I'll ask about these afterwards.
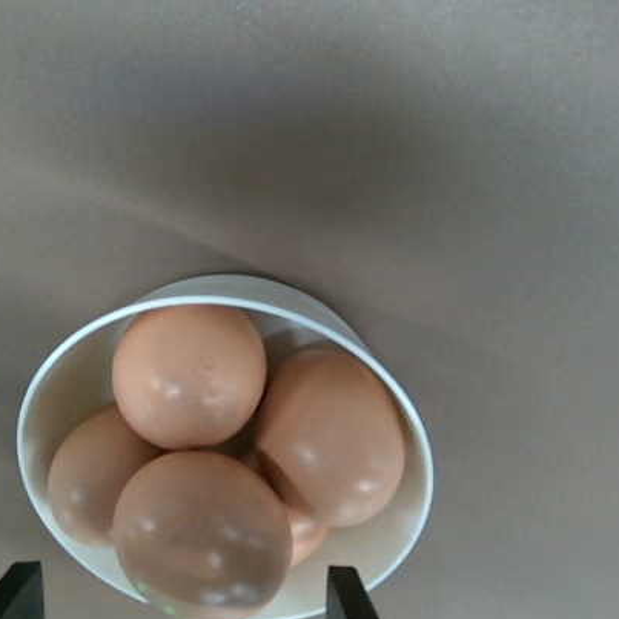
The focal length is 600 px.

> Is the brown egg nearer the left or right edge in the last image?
left
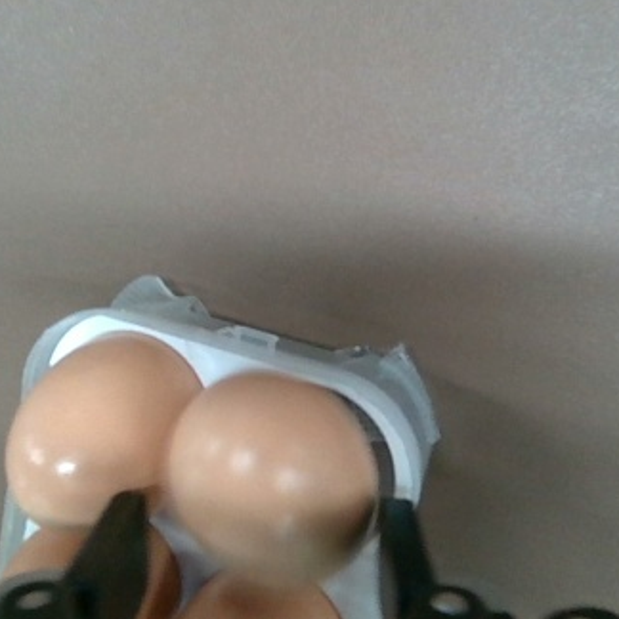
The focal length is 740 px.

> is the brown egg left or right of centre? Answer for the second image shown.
left
